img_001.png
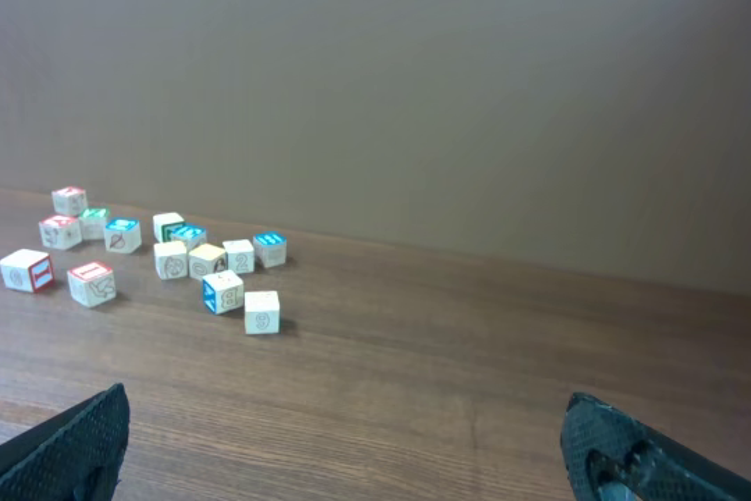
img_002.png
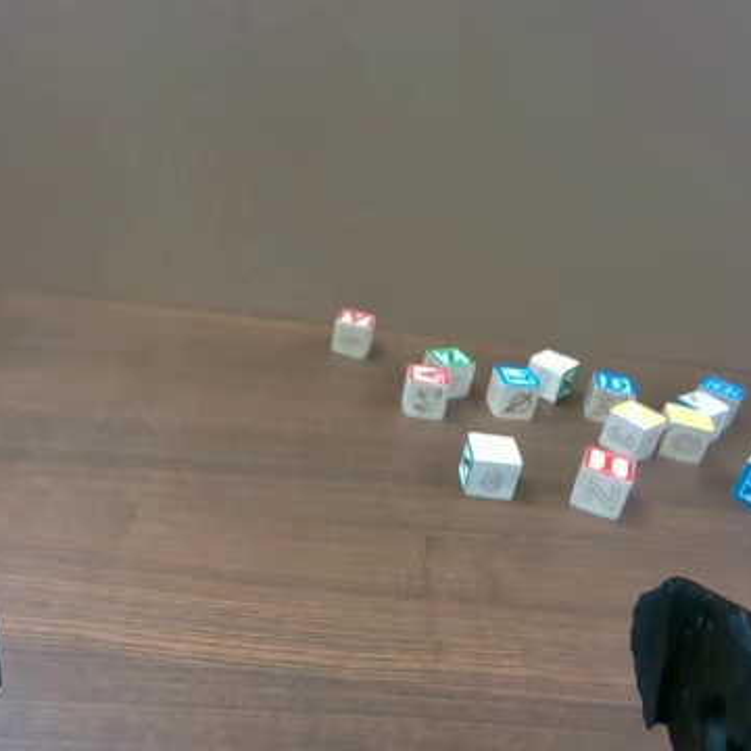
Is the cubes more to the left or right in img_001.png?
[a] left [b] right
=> a
